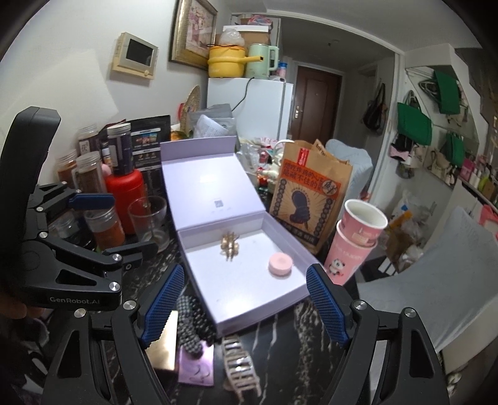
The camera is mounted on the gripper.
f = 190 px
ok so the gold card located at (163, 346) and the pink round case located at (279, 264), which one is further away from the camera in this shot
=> The pink round case
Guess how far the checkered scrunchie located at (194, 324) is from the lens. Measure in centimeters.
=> 24.8 cm
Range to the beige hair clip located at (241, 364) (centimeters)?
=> 18.5 cm
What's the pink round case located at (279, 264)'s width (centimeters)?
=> 5.1 cm
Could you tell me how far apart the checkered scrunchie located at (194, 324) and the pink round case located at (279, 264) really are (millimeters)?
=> 208 mm
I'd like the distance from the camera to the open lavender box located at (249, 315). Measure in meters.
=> 0.262 m
